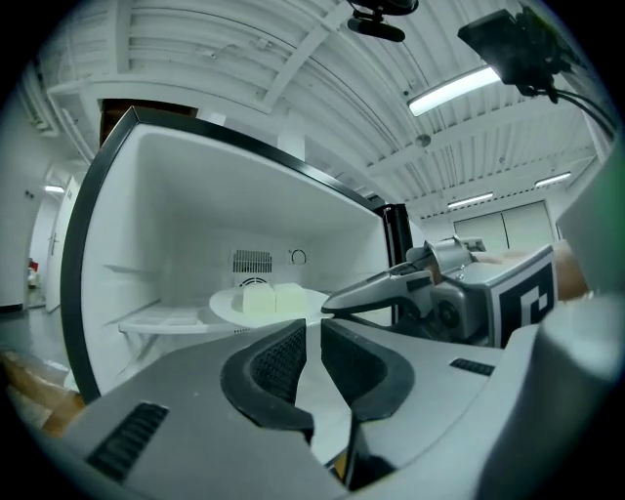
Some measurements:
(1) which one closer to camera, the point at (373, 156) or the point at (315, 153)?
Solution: The point at (315, 153).
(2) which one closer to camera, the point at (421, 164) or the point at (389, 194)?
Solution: The point at (421, 164).
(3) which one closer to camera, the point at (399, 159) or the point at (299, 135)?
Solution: The point at (299, 135).
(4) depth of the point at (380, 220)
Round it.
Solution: 1ft.
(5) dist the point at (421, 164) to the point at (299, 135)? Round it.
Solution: 10ft.
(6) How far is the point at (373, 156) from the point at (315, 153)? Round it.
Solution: 4ft.
